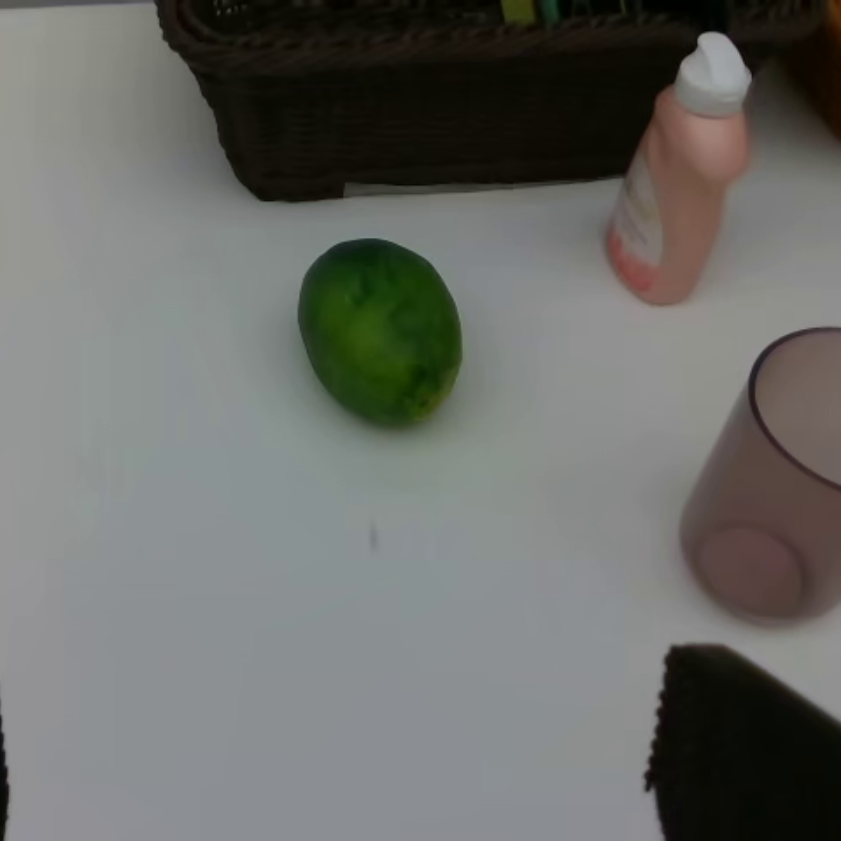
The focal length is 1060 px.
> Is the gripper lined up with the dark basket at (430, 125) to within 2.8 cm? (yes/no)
no
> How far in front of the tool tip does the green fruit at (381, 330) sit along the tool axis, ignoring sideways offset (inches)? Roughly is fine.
about 12 in
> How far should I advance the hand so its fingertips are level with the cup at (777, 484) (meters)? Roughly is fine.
about 0.20 m
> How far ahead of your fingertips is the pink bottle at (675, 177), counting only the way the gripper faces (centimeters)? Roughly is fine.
about 34 cm
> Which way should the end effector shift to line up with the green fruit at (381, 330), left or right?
right
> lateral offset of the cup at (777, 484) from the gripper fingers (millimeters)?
148 mm to the right
